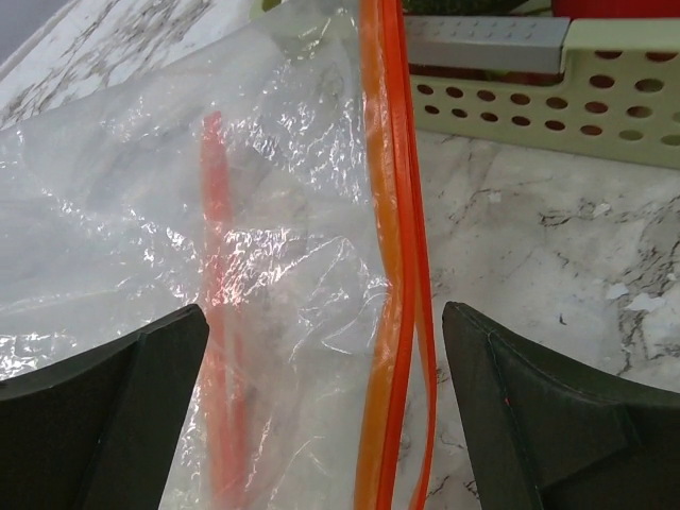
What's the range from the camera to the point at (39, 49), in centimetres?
about 48.0 cm
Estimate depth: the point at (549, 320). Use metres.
about 0.176 m
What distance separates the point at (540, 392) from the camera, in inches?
about 3.1 in
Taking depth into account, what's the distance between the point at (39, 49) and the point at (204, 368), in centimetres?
about 48.4 cm
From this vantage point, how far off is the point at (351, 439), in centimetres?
about 18.8 cm
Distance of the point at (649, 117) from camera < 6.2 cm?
no
